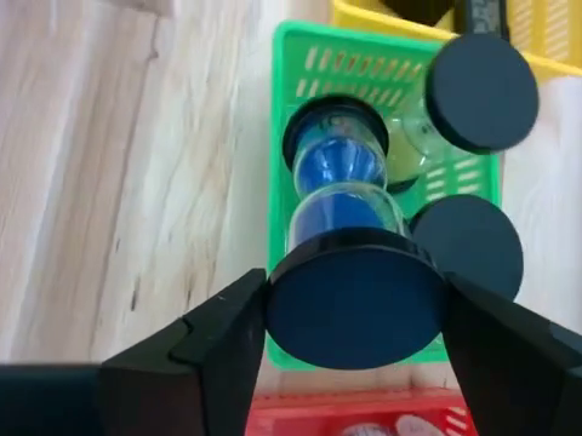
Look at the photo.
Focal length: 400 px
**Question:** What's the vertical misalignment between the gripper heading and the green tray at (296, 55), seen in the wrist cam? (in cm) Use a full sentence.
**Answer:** In the wrist view, the vertical jog that puts the tool tip in line with the green tray at (296, 55) is 6.4 cm up.

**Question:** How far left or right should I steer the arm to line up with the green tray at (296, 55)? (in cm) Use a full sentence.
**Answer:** The left/right displacement of the green tray at (296, 55) relative to the tool tip is 2.0 cm to the left.

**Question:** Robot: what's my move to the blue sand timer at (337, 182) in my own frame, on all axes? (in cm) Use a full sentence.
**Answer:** Your fingertips get to the blue sand timer at (337, 182) if you move the hand 0.3 cm to the left, 2.2 cm up and 3.0 cm forward.

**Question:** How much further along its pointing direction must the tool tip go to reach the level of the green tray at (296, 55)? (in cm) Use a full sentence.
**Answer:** The gripper's remaining advance to be level with the green tray at (296, 55) is 11.1 cm.

